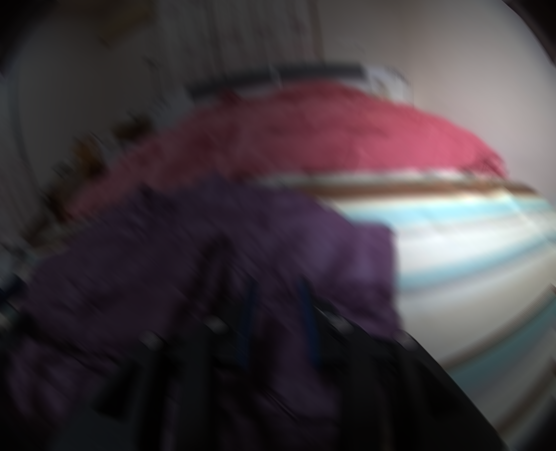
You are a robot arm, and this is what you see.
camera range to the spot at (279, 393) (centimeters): 9.1
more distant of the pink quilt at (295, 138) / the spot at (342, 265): pink quilt at (295, 138)
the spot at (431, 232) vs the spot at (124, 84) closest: spot at (431, 232)
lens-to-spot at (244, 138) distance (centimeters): 59.1
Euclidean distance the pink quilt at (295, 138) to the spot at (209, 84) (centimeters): 185.4
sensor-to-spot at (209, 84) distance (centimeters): 167.4
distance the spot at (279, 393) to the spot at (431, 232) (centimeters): 22.1
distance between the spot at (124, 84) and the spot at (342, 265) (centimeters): 300.3
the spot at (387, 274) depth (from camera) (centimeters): 13.1
